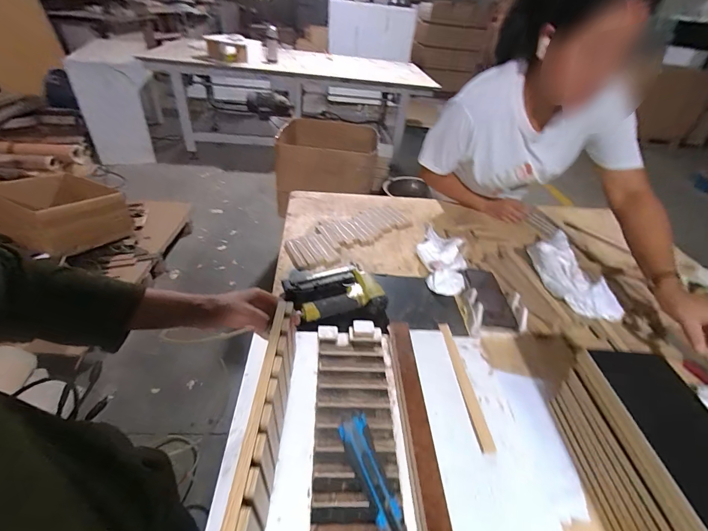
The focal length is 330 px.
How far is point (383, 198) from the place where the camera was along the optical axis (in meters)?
1.09

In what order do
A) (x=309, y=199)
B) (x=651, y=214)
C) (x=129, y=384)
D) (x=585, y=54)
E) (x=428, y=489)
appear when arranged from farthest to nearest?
(x=129, y=384)
(x=309, y=199)
(x=651, y=214)
(x=585, y=54)
(x=428, y=489)

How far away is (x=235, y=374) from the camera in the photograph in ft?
4.62

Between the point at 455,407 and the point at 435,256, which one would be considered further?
the point at 435,256

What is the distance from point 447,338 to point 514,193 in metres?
0.64

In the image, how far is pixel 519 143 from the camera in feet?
2.85

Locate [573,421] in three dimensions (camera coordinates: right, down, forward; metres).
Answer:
(0.341, 0.243, 0.513)

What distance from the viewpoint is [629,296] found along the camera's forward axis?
0.78 m

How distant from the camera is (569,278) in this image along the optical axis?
0.71 m

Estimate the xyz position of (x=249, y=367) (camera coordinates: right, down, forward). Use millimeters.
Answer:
(-171, 167, 541)

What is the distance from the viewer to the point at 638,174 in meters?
0.71

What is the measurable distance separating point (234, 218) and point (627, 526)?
2339mm

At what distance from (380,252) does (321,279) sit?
0.21 metres

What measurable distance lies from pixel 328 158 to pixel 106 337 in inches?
50.57

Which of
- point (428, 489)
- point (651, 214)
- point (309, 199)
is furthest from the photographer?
point (309, 199)

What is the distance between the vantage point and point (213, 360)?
143.0cm

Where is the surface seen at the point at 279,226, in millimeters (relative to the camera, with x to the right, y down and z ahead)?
(-525, -274, 2337)

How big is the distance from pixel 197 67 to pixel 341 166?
1.62 meters

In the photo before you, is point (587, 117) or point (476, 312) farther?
point (587, 117)

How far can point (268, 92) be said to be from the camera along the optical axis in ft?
8.26

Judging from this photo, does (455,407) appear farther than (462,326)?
No

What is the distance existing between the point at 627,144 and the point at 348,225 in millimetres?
688

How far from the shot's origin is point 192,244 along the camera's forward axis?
2.05m
